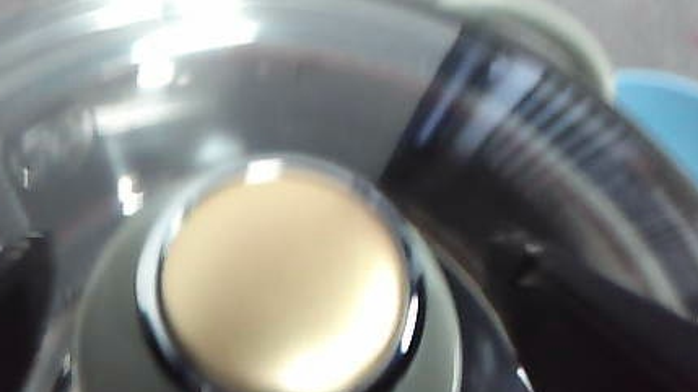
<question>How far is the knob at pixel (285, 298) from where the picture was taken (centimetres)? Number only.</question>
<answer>11.7</answer>
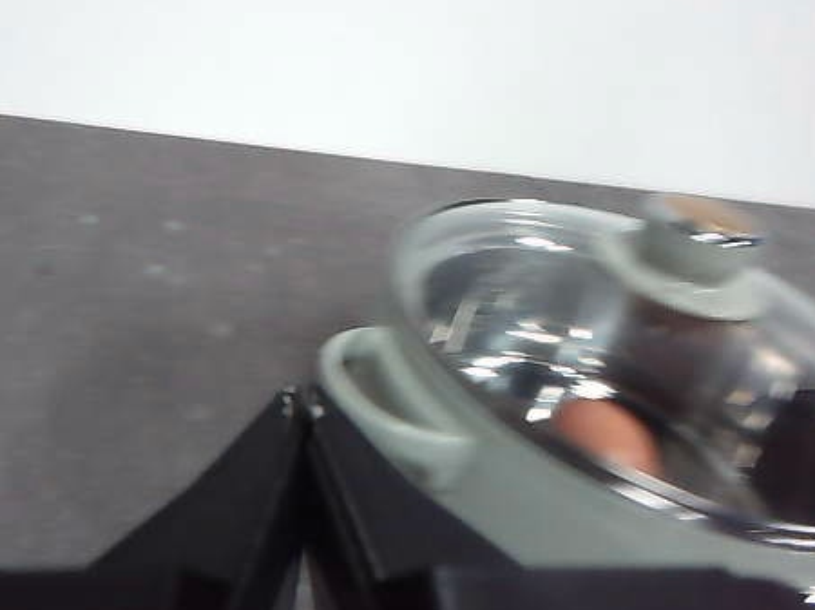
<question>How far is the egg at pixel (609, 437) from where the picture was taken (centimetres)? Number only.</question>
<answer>37.8</answer>
